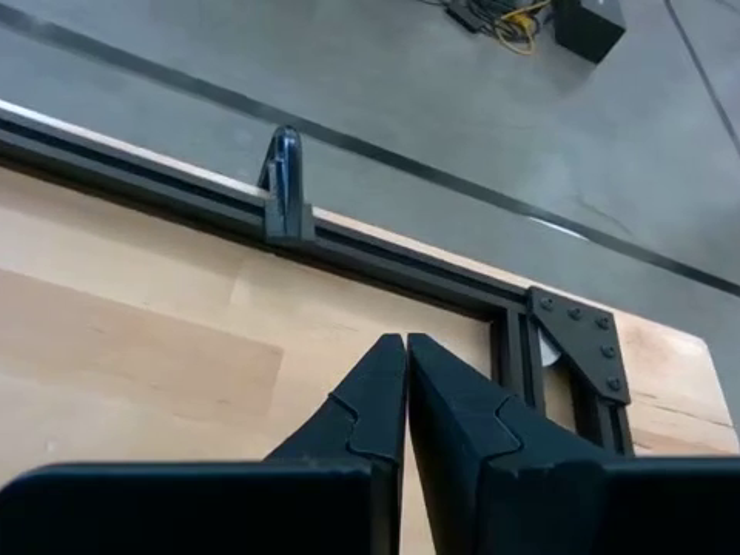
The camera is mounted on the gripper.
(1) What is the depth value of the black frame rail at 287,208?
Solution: about 25.6 cm
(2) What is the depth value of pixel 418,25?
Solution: about 227.1 cm
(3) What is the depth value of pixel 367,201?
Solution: about 156.3 cm
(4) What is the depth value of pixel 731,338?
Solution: about 184.5 cm
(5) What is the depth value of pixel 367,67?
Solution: about 195.5 cm
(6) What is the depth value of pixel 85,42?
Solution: about 150.8 cm
